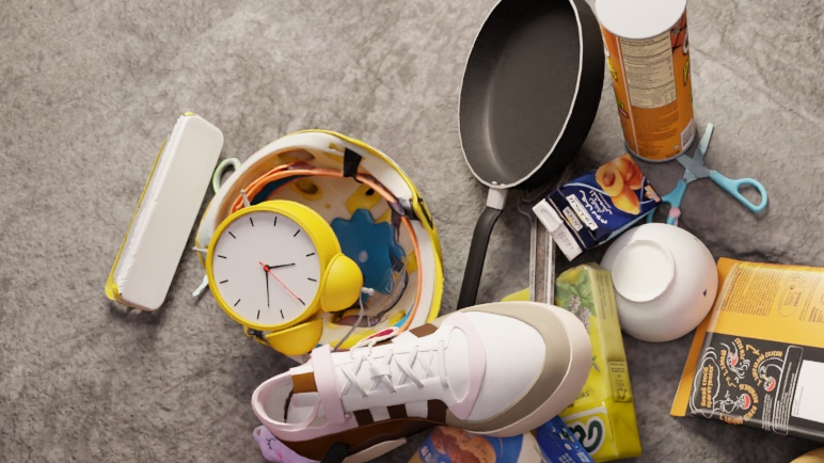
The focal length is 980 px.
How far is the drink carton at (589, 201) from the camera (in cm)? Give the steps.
Edges: (551, 238), (645, 176)
Actual size ≈ 10.6 cm
Apparent size = √((645 − 551)² + (238 − 176)²) = 113 px
Distance from the camera = focal length × actual size / apparent size = 980 × 10.6 / 113 = 91.9 cm
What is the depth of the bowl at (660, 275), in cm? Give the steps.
Edges: (660, 223), (660, 342)
Actual size ≈ 11.1 cm
Apparent size = 342 − 223 = 119 px
Distance from the camera = focal length × actual size / apparent size = 980 × 11.1 / 119 = 91.4 cm
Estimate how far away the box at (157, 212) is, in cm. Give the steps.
Edges: (203, 118), (128, 308)
Actual size ≈ 21.7 cm
Apparent size = √((203 − 128)² + (308 − 118)²) = 204 px
Distance from the camera = focal length × actual size / apparent size = 980 × 21.7 / 204 = 104.2 cm
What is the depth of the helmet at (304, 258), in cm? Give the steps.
Edges: (195, 244), (440, 244)
Actual size ≈ 23.7 cm
Apparent size = 440 − 195 = 245 px
Distance from the camera = focal length × actual size / apparent size = 980 × 23.7 / 245 = 94.8 cm
